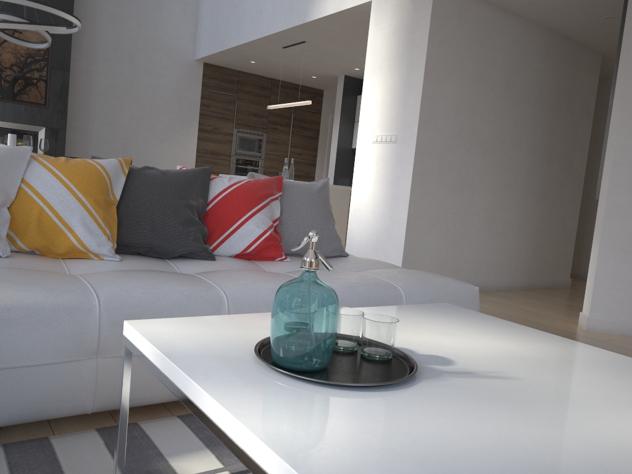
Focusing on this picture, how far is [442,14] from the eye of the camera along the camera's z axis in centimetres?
436

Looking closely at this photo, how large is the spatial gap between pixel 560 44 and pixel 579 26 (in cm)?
31

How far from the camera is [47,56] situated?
6.75 m

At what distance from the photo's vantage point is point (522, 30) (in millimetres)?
4945

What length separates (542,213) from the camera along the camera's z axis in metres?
5.50

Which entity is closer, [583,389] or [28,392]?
[583,389]

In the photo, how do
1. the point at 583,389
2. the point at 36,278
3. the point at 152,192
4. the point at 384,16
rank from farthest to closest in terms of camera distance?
1. the point at 384,16
2. the point at 152,192
3. the point at 36,278
4. the point at 583,389

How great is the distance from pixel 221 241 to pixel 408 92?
8.55ft

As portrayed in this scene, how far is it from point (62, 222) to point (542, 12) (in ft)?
14.4

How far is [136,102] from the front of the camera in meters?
7.76

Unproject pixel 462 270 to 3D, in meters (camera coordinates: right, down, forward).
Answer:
(1.31, 0.30, 4.90)

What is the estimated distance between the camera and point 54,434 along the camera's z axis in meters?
1.60

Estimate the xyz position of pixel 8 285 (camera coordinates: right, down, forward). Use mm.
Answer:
(-862, 136, 1533)

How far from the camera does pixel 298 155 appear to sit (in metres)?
9.42

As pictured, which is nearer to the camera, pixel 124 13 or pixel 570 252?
pixel 570 252

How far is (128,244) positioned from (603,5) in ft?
14.0

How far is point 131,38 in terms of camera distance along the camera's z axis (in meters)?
7.60

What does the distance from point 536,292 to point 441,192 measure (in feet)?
5.21

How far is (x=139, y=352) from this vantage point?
1.15 metres

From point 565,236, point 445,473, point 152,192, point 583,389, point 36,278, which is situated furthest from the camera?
point 565,236

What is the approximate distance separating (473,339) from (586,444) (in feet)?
1.90

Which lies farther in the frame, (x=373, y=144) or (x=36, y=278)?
(x=373, y=144)

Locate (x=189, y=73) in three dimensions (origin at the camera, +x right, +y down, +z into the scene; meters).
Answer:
(-1.88, -2.44, 8.14)
